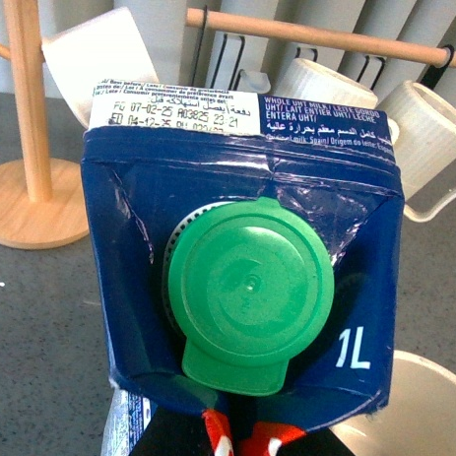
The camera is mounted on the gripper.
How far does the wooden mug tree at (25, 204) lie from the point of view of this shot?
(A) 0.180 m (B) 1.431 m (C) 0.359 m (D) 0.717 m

(C)

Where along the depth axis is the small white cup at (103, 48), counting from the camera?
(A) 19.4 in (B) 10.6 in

(B)

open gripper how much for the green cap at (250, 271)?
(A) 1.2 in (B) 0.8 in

(A)

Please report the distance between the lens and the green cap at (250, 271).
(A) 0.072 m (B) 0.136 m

(A)

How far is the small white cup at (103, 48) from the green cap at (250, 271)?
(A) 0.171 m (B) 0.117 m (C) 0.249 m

(C)

